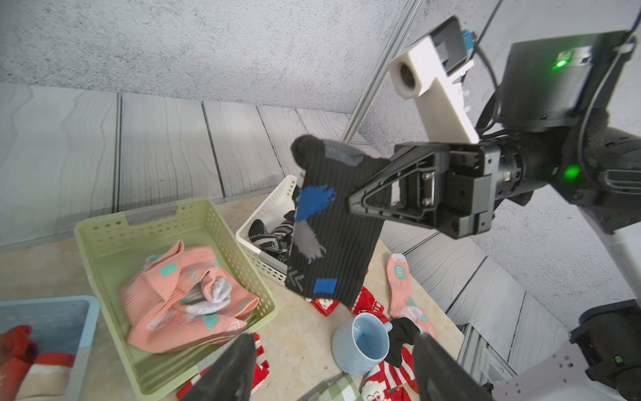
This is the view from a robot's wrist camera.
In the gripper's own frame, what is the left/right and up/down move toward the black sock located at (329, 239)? right by 0.001 m, down by 0.024 m
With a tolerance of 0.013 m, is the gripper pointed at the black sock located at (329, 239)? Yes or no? no
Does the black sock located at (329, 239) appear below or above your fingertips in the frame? above
